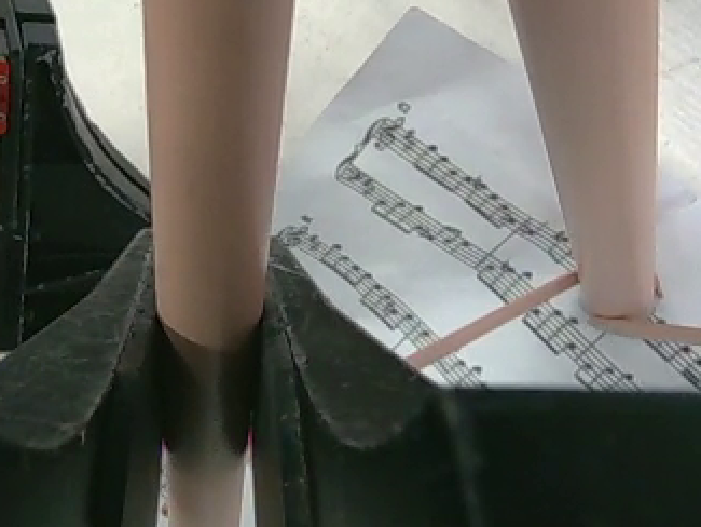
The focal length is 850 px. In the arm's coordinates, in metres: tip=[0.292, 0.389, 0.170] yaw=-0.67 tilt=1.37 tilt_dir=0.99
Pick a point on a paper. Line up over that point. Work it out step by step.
Paper: at (415, 210)
Spot straight below the gripper: (420, 417)
Gap right in the image ≈ 0.006 m
Gap up in the image ≈ 0.075 m
Image right, in the arm's axes = (cos(yaw), sin(yaw)) = (cos(-0.67), sin(-0.67)) = (0.784, -0.621)
Image up, in the arm's axes = (-sin(yaw), cos(yaw)) = (0.621, 0.784)
Move = gap right · image right + gap up · image up = 0.006 · (0.784, -0.621) + 0.075 · (0.621, 0.784) = (0.051, 0.055) m
New position = tip + move = (0.292, 0.389) + (0.051, 0.055) = (0.343, 0.444) m
Distance to move = √(0.051² + 0.055²) = 0.075 m
Already lined up (within 0.02 m)? 0.075 ≥ 0.02, so no
